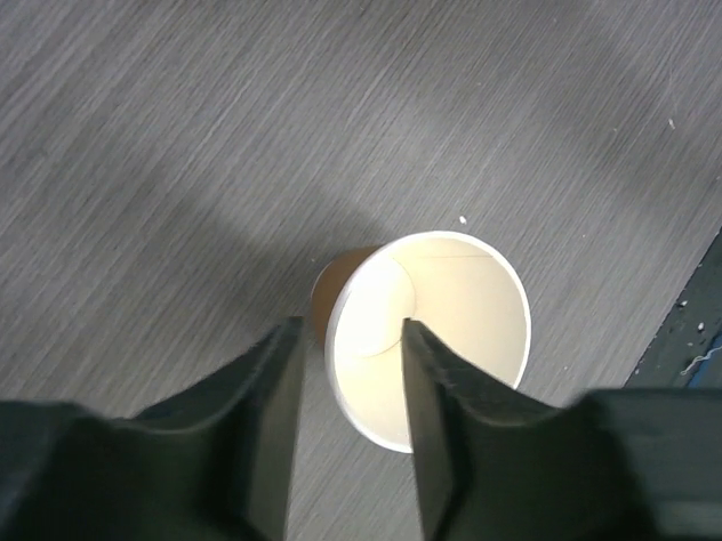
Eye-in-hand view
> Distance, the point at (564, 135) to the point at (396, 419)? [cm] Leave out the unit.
22.1
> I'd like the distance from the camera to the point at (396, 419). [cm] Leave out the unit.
18.6
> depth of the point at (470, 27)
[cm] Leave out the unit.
26.4
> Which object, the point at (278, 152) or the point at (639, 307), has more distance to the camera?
point at (639, 307)
